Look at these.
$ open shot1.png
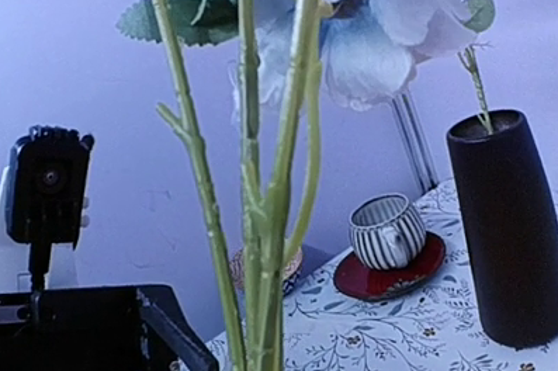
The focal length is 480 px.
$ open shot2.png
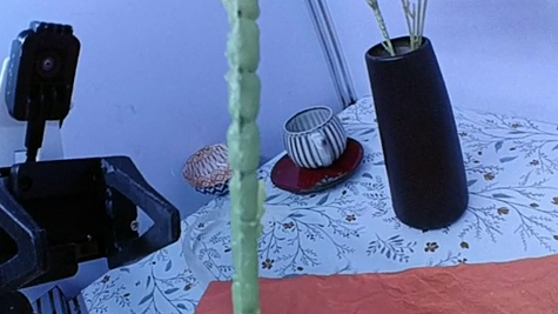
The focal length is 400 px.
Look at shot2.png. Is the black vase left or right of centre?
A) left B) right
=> B
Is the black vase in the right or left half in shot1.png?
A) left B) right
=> B
